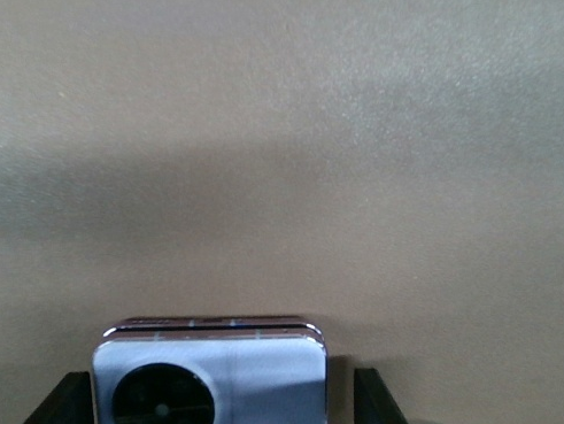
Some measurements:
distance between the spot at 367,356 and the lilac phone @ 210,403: 6 centimeters.
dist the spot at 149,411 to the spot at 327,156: 10 centimeters.
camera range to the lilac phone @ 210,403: 14 centimeters.
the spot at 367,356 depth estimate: 16 centimeters.
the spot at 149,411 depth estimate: 13 centimeters.
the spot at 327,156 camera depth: 14 centimeters.
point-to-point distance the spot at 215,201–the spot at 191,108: 3 centimeters.
